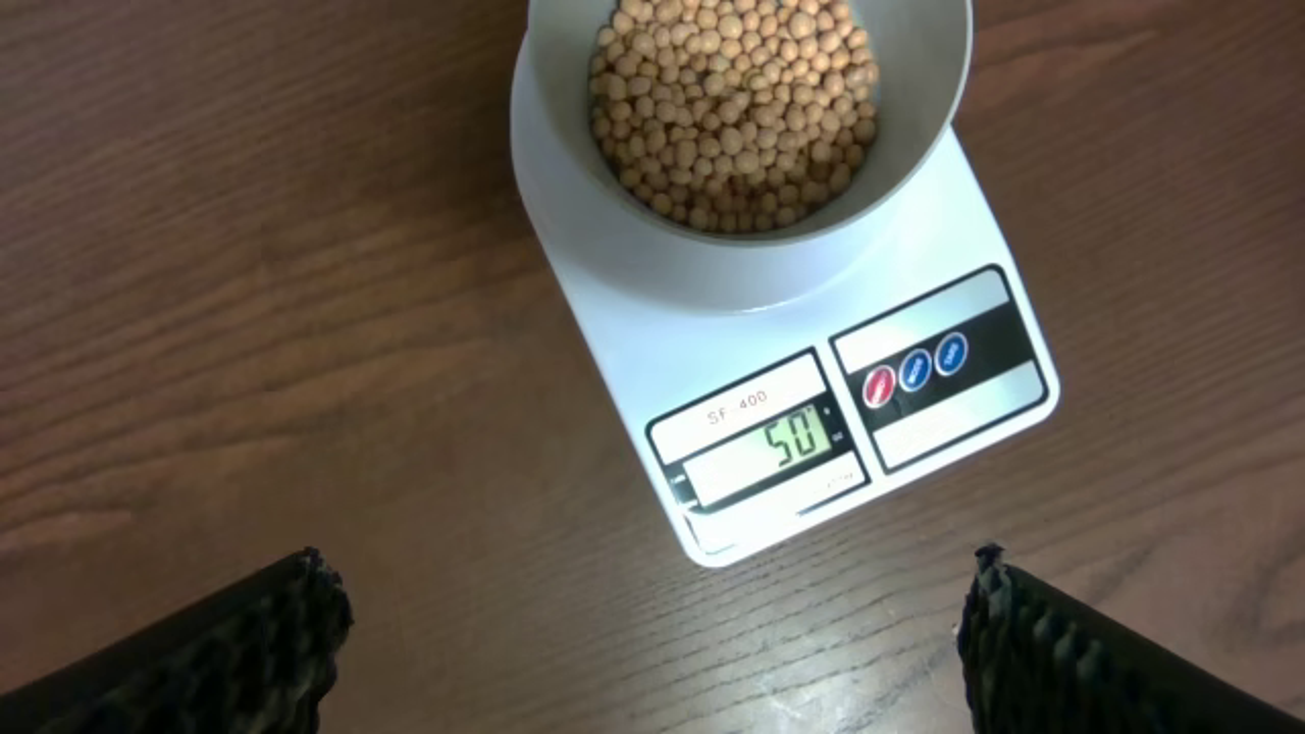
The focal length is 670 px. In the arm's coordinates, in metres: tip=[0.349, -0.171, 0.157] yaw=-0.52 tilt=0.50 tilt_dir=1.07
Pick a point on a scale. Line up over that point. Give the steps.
Scale: at (800, 400)
Going straight down, the gripper lands at: (659, 479)
Gap right in the image: about 0.051 m
Gap up in the image: about 0.030 m
Image right, in the arm's axes = (cos(yaw), sin(yaw)) = (cos(-0.52), sin(-0.52)) = (0.868, -0.497)
Image up, in the arm's axes = (-sin(yaw), cos(yaw)) = (0.497, 0.868)
Move = gap right * image right + gap up * image up = 0.051 * (0.868, -0.497) + 0.030 * (0.497, 0.868) = (0.059, 0.001) m
Target = tip + move = (0.349, -0.171) + (0.059, 0.001) = (0.408, -0.170) m
Length of the move = sqrt(0.059^2 + 0.001^2) = 0.059 m
Lined up before moving (within 0.02 m)? 0.059 >= 0.02, so no
